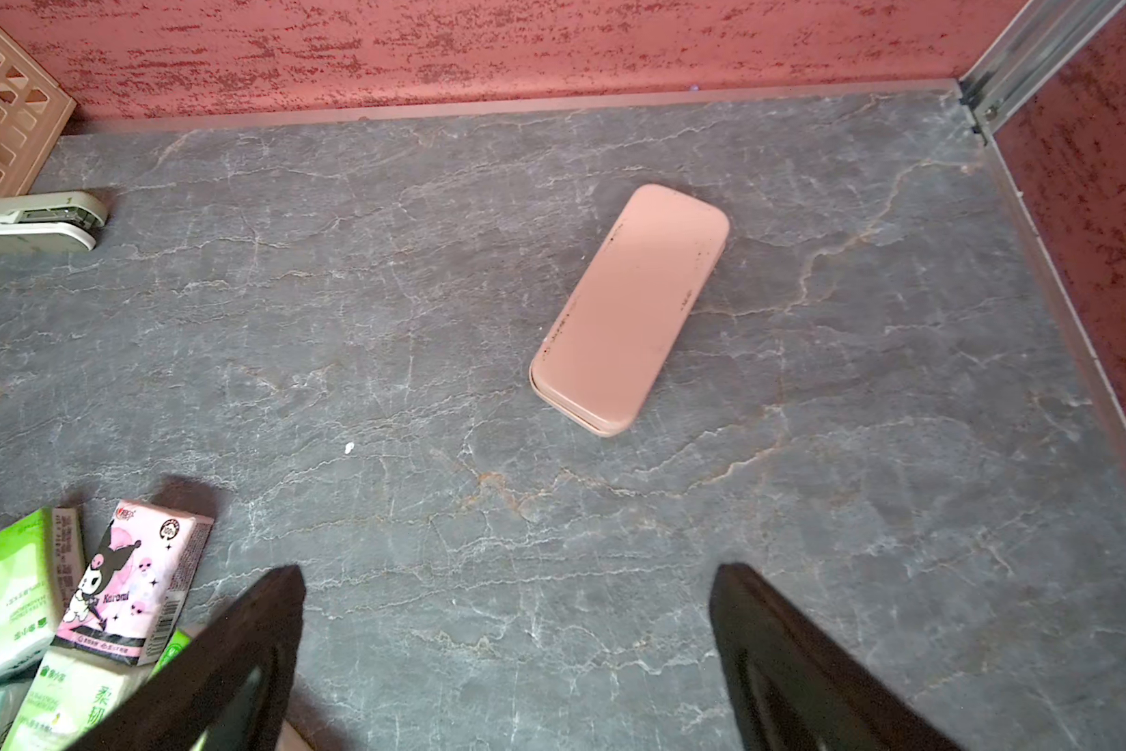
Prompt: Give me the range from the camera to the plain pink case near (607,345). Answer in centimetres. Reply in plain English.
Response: The estimated depth of the plain pink case near (607,345) from the camera is 28.2 cm.

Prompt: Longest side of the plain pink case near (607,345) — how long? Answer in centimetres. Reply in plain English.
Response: The longest measurement of the plain pink case near (607,345) is around 16.4 cm.

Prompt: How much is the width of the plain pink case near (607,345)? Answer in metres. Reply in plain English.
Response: The real-world width of the plain pink case near (607,345) is close to 0.067 m.

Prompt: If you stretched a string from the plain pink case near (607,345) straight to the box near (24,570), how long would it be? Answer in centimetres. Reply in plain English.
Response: Straight-line distance, the plain pink case near (607,345) to the box near (24,570): 36.8 cm.

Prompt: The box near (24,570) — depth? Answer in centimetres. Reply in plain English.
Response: The box near (24,570) has a depth from the camera of 27.1 cm.

